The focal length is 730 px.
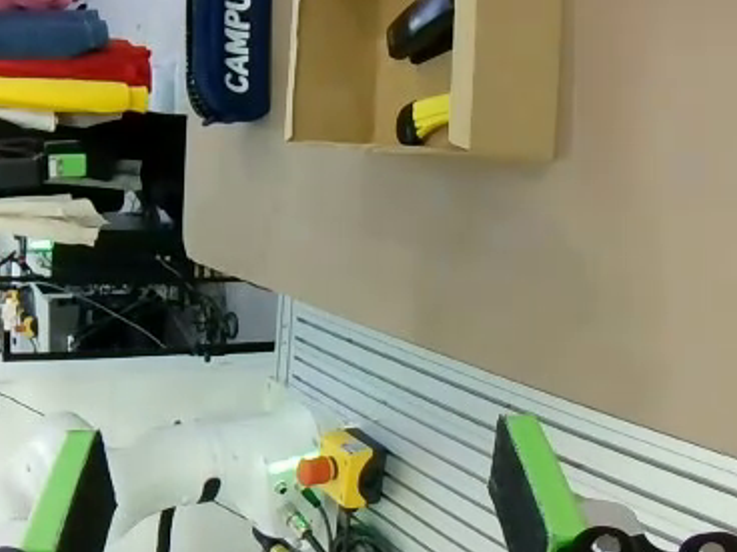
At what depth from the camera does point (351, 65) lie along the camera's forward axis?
65.6 cm

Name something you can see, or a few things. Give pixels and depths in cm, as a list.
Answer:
- pouch (231, 35): 80.9 cm

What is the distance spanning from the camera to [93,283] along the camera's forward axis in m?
2.93

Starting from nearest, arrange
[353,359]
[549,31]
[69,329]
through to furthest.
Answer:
1. [549,31]
2. [353,359]
3. [69,329]

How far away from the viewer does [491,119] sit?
458mm

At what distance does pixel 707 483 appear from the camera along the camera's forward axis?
1.741 feet

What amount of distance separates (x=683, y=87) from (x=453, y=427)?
19.26 inches

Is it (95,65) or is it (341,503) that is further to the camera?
(95,65)

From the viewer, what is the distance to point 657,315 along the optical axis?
43.4cm

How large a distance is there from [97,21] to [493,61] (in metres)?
1.71

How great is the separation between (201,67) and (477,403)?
49.0 cm

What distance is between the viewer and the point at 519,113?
0.47 meters

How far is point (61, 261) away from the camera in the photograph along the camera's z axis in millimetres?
2836

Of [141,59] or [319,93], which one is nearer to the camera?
[319,93]

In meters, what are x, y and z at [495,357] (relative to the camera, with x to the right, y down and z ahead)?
(0.099, 0.063, 0.557)

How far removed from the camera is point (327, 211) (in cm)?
75.3

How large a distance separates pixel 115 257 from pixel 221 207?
7.187 ft

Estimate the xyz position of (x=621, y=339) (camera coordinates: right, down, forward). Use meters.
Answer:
(0.167, 0.042, 0.457)
